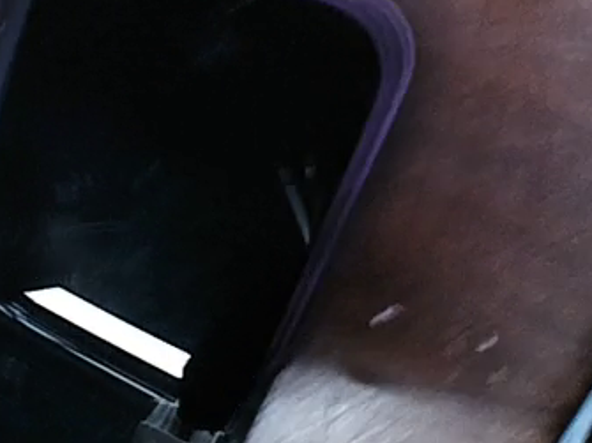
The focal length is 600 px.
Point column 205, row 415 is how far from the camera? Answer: Roughly 4.6 inches from the viewpoint.
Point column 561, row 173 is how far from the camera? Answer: Roughly 4.1 inches from the viewpoint.
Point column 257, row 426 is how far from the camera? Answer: Roughly 4.8 inches from the viewpoint.
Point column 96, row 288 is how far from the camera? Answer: Roughly 4.4 inches from the viewpoint.
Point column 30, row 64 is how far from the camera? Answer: Roughly 4.0 inches from the viewpoint.
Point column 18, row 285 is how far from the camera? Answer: Roughly 4.4 inches from the viewpoint.
